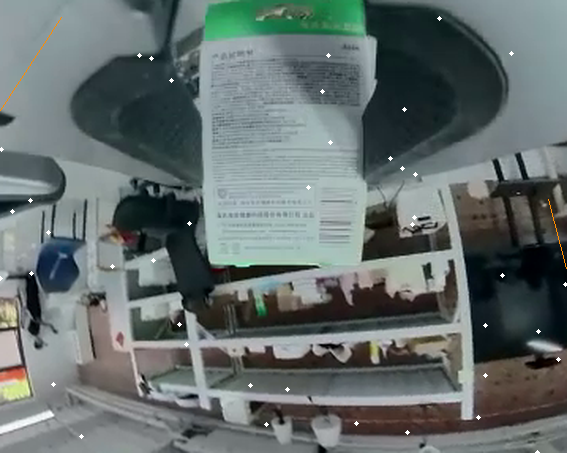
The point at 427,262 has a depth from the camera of 4.2 ft.
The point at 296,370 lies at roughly 6.2 ft from the camera.
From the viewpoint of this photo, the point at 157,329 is 7.8 ft away.
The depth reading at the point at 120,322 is 7.2 ft.
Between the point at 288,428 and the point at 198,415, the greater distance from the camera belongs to the point at 198,415.
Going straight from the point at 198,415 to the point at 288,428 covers 5.3 ft.
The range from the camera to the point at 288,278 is 4.9 ft.
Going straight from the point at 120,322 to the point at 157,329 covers 1.4 ft.
